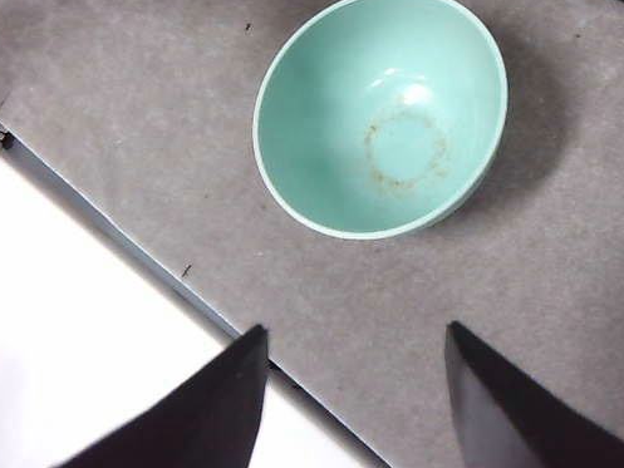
how far pixel x=532, y=443 from the teal-green bowl at x=381, y=114
In cm, please. Just the number.
24.8

how far is it pixel x=157, y=152 to pixel x=306, y=336
In cm, please. Just the number.
16.0

Depth estimate for pixel x=548, y=8, please. In cm, please. Just the number.
28.1

Which has the lower depth value, pixel x=614, y=444 or the teal-green bowl at x=381, y=114?
pixel x=614, y=444

What is the depth value of pixel x=306, y=336? In cm, please. Just the number.
30.2

Work out which of pixel x=409, y=466 and pixel x=157, y=152 is closer to the camera.
pixel x=409, y=466

